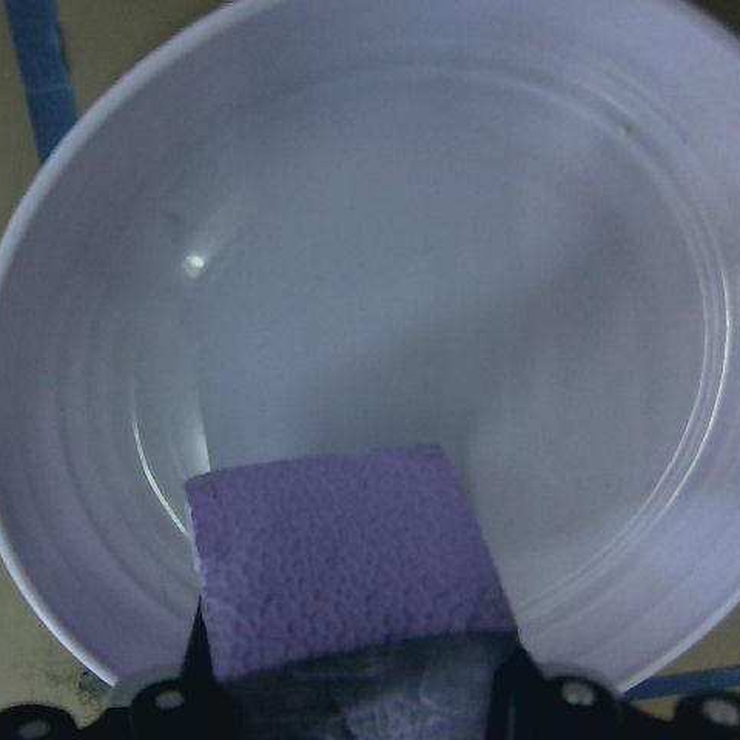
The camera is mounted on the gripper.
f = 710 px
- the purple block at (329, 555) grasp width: 0.054 meters
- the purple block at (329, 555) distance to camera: 0.133 meters
